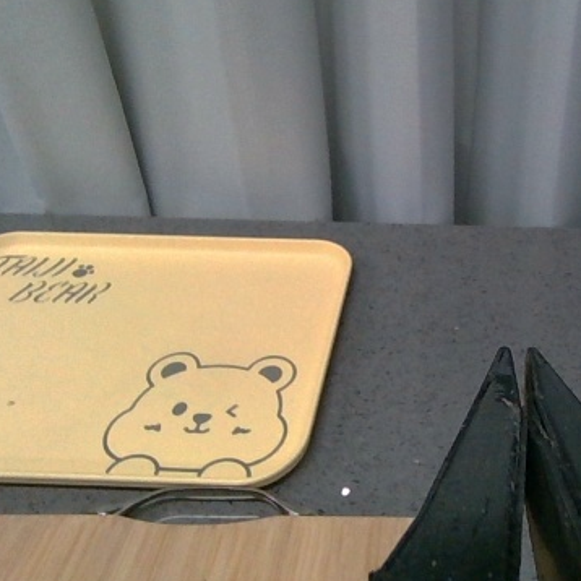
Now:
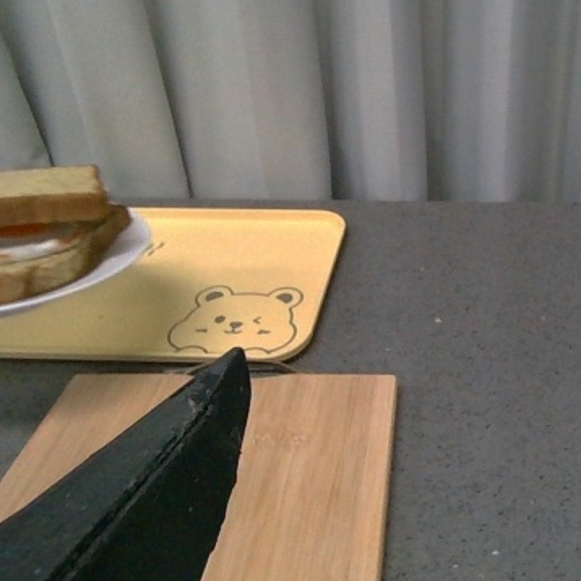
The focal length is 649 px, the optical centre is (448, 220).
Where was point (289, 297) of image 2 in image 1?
[278, 373]
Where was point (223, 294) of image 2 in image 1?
[186, 367]
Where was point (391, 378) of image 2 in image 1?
hidden
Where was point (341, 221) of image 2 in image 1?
[346, 255]
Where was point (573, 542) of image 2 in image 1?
out of view
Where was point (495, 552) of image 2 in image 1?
out of view
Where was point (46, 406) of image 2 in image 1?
out of view
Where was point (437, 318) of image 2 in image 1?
hidden
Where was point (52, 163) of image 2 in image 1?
out of view
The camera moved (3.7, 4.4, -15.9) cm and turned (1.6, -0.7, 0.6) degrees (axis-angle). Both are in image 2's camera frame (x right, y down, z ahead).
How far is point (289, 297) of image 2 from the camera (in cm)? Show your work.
Same point in image 1: (278, 373)
Lens distortion: small
Corrected for the turn = (278, 373) rotated by (-1.6, 0.7, -0.6) degrees = (287, 393)
Shift in y = 393 - 297 = 96 px
Pixels from centre = 393 - 220 = 173 px
Depth = (focal length * move down - pixels from centre * move ahead) / shift = (649 * 4.4 - 173 * (-15.9)) / 96 = (2855.6 - (-2750.7)) / 96 = 5606.3 / 96 = 58.4 cm
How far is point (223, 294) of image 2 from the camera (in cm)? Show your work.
Same point in image 1: (186, 367)
Lens distortion: small
Corrected for the turn = (186, 367) rotated by (-1.6, 0.7, -0.6) degrees = (195, 388)
Shift in y = 388 - 294 = 94 px
Pixels from centre = 388 - 220 = 168 px
Depth = (focal length * move down - pixels from centre * move ahead) / shift = (649 * 4.4 - 168 * (-15.9)) / 94 = (2855.6 - (-2671.2)) / 94 = 5526.8 / 94 = 58.8 cm
